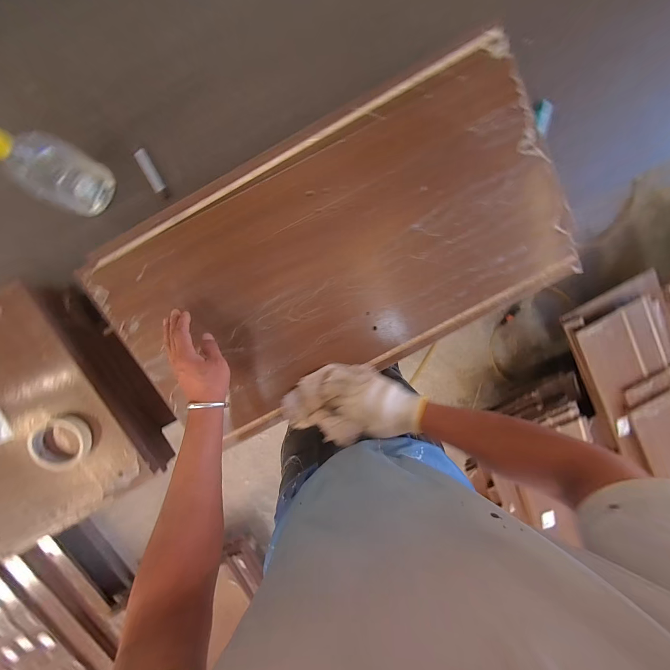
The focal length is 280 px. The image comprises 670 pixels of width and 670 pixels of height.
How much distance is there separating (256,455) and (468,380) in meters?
1.063

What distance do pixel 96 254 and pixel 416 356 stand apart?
3.784 ft

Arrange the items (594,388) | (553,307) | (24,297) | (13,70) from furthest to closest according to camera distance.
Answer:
(553,307), (594,388), (13,70), (24,297)

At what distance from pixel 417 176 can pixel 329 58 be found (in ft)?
1.142

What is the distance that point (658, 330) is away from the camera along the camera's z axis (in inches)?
37.04

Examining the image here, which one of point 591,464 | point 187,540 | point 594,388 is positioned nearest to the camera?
point 591,464

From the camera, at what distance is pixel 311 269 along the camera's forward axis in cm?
51.6

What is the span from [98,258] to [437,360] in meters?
1.244

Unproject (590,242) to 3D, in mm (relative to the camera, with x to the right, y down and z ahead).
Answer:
(1171, -423, 1293)

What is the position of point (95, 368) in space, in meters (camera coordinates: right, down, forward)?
(-0.453, 0.064, 0.533)

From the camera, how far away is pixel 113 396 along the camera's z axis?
0.539 meters

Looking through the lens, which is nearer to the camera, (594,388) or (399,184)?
(399,184)

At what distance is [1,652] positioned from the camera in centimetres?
111.8

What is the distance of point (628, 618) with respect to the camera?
165mm

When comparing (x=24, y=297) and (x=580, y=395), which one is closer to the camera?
(x=24, y=297)

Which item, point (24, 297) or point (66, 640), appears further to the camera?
point (66, 640)

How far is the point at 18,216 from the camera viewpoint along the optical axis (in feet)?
2.155

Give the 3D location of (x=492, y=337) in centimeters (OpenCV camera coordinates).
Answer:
(73.6, 1.0, 131.9)

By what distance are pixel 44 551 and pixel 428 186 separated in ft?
5.999

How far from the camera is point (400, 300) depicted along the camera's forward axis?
536 mm

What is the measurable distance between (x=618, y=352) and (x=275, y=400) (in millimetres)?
1149

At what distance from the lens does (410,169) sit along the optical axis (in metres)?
0.493

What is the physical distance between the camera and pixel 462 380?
1343 mm
